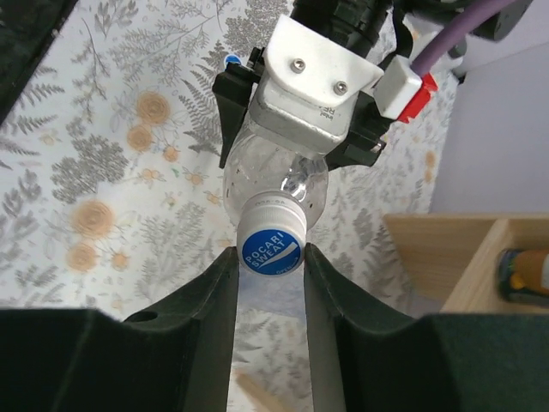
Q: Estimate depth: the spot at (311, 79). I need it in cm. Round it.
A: 14 centimeters.
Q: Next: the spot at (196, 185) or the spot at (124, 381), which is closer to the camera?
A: The spot at (124, 381).
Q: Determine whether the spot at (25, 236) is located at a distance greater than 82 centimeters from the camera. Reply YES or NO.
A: NO.
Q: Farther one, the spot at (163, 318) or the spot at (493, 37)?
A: The spot at (493, 37).
